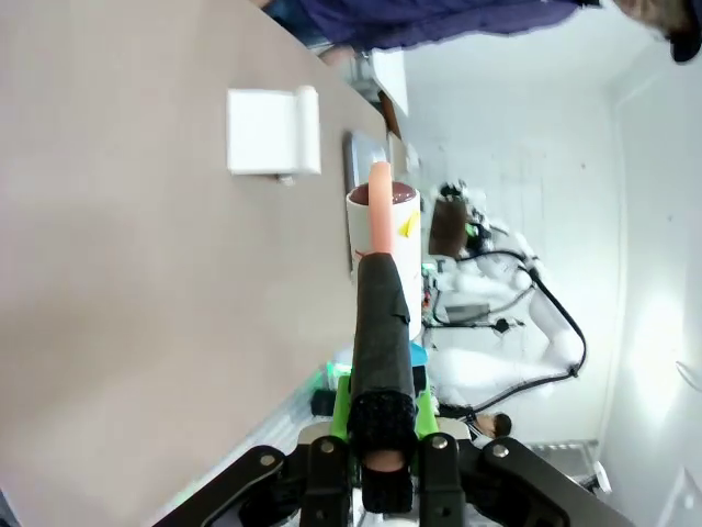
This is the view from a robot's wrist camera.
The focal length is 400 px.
From the roll @ (306,132), how far is point (538,212) (feet)? Reply in plain English.
Answer:
distance from the roll @ (306,132) to point (538,212) is roughly 12 ft
Tell me how far into the scene point (508,354) sits, measured from the camera. I need it in feet. Reply in plain English.
Answer:
From where the picture was taken, point (508,354) is about 12 ft away.
i need the depth for the table @ (133,276)
I need it in feet. Reply in plain English.
Answer:
The camera sees the table @ (133,276) at a depth of 1 ft.
What's the range from the camera to point (627,304) (feet)? Reply in plain English.
Answer:
The picture puts point (627,304) at a depth of 10 ft.
Tell me the distance from the viewpoint to point (538,212). I need it in feet. Reply in plain English.
Answer:
The camera depth at point (538,212) is 11 ft.
Roughly how far is the table @ (133,276) from point (644,48) in the actual scene (feet)? Reply in plain English.
Answer:
Measured point to point, the table @ (133,276) and point (644,48) are 11 ft apart.
Which is farther from the spot the photo was taken from, point (299,382) or point (244,426)? Reply in plain English.
Answer:
When point (299,382) and point (244,426) are compared by camera distance, the farther is point (299,382).
Need depth of point (592,144) from the camera. I need it in feet. Reply in plain English.
Answer:
From where the picture was taken, point (592,144) is about 10 ft away.
